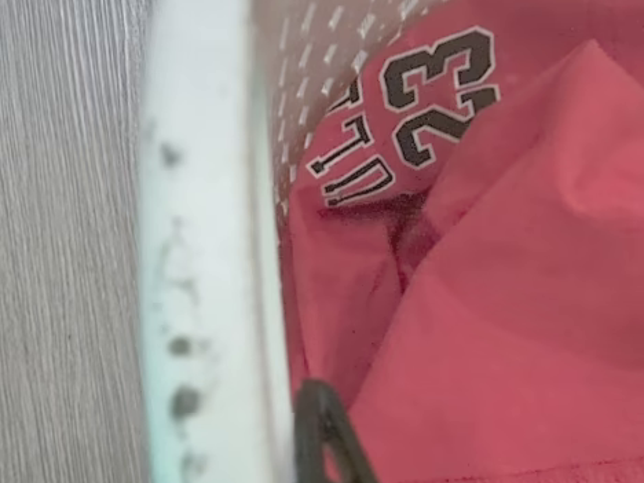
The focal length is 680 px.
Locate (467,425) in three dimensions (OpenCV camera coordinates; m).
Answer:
(0.032, 0.041, 0.147)

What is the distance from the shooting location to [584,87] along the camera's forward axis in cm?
14.2

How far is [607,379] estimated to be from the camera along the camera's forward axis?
0.149 metres

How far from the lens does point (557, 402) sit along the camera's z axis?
148 mm

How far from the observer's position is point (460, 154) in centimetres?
16.3

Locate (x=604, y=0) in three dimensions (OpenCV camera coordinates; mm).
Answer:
(70, -60, 178)

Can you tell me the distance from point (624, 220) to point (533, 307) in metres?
0.025

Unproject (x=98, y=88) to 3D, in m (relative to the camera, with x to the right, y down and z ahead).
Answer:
(-0.129, -0.088, 0.393)

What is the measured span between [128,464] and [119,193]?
155 mm

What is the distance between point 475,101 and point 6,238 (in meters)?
0.293

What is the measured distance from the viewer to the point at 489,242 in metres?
0.143

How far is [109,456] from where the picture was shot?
1.199ft

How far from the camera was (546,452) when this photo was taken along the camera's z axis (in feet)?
0.483

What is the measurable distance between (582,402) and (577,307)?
2.3 cm

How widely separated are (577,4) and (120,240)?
27.7cm

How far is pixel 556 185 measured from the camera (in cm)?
13.5

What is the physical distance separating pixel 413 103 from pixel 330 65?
0.025 metres

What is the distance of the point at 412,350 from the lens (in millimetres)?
148
